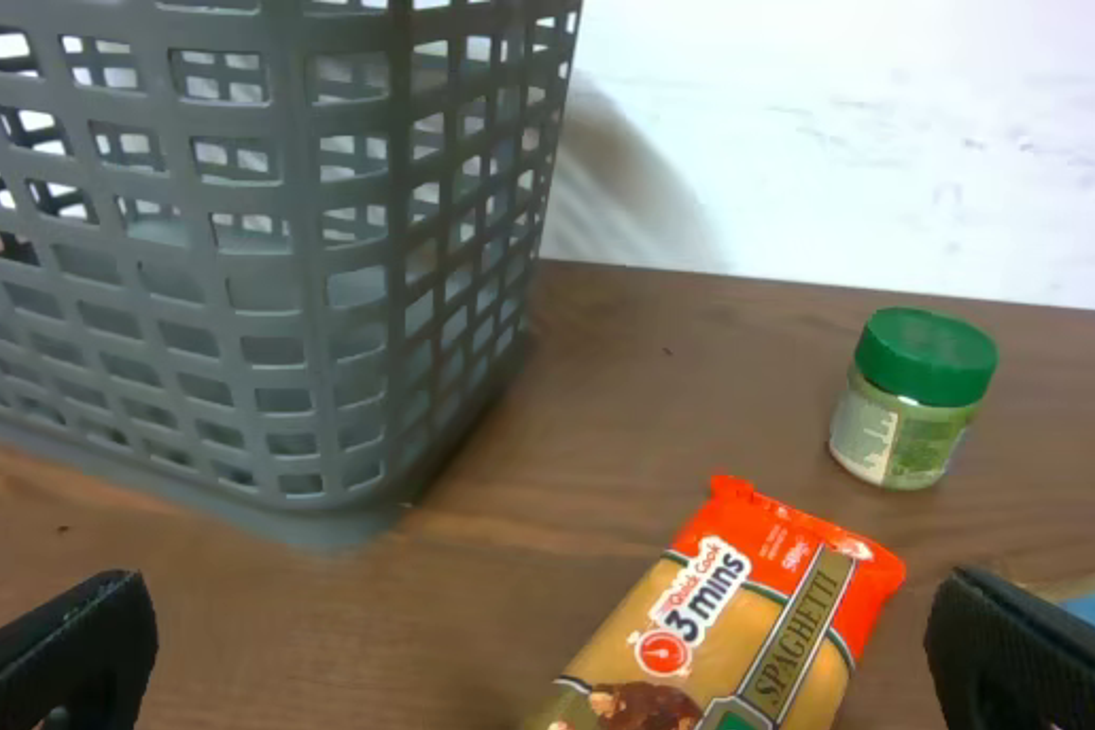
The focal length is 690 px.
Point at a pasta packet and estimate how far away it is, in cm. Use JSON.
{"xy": [707, 678], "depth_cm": 24.4}
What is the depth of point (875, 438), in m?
0.369
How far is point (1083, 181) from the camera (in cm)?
53.7
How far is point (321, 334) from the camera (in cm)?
25.5
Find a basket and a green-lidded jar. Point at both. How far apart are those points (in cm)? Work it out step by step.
Basket: at (215, 187), depth ≈ 21.6 cm
Green-lidded jar: at (924, 368), depth ≈ 34.0 cm
Gap in the image plane ≈ 29.6 cm
Depth gap = 34.0 − 21.6 = 12.4 cm
Straight-line distance = √(gap in the image plane² + depth gap²) = √(29.6² + 12.4²) = 32.1 cm
